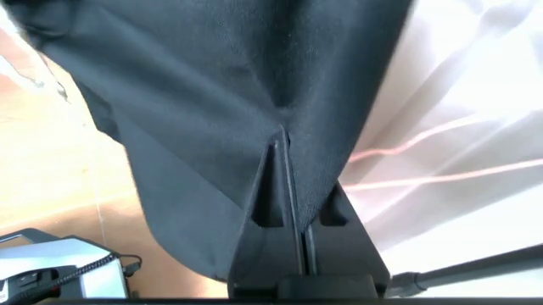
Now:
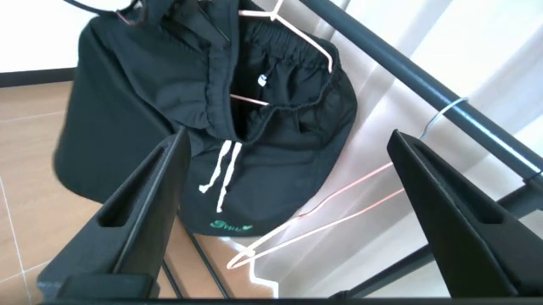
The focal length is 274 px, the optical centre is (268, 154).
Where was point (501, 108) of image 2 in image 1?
out of view
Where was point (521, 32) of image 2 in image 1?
out of view
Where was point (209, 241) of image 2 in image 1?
hidden
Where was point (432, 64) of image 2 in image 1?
out of view
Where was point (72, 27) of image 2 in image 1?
out of view
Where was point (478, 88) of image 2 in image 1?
out of view
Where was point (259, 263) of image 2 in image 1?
hidden
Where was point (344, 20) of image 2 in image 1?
out of view
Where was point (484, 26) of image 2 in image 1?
out of view
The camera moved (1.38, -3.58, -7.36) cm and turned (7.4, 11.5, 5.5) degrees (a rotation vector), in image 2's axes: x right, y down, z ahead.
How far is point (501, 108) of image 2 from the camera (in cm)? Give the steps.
Same point in image 1: out of view, so can't triangulate
Estimated depth ~ 38.6 cm
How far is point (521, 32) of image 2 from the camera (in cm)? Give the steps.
Same point in image 1: out of view, so can't triangulate
Estimated depth ~ 34.2 cm
